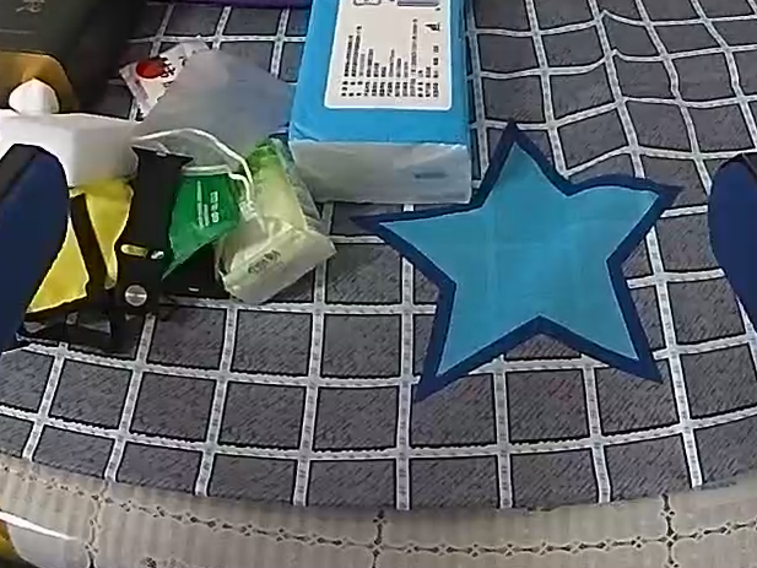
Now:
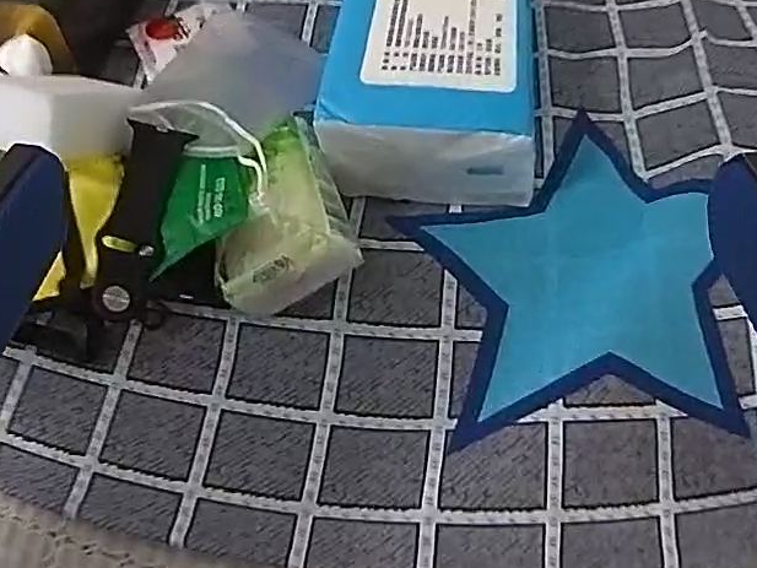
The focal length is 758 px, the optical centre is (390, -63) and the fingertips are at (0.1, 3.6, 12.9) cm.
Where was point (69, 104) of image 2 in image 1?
[85, 138]
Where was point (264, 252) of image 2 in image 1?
[255, 248]
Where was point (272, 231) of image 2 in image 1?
[260, 231]
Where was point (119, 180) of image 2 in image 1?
[129, 198]
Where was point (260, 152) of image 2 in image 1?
[246, 168]
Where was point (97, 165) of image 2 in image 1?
[110, 187]
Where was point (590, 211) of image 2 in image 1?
[521, 205]
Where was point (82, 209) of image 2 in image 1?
[100, 224]
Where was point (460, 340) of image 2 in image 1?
[418, 312]
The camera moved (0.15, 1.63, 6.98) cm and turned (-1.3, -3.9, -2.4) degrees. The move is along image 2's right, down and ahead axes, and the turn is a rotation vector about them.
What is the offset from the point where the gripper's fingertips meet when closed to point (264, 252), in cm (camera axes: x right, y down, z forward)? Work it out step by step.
Match in image 1: (255, 248)
Lens distortion: too large to triangulate
Depth by eye: about 26.5 cm
Right of the camera: about -4.7 cm
Down from the camera: about 11.8 cm
From the fingertips = (right, down, depth) - fingertips = (-4.7, 11.8, 26.5) - (0.1, 3.6, 12.9) = (-4.8, 8.2, 13.6) cm
If I closed now, would that point be between the fingertips? no
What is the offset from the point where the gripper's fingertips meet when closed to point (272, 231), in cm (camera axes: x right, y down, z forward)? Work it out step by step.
Match in image 1: (260, 231)
Lens distortion: too large to triangulate
Depth by eye: about 26.8 cm
Right of the camera: about -4.4 cm
Down from the camera: about 11.1 cm
From the fingertips = (right, down, depth) - fingertips = (-4.4, 11.1, 26.8) - (0.1, 3.6, 12.9) = (-4.5, 7.5, 13.9) cm
If I closed now, would that point be between the fingertips? no
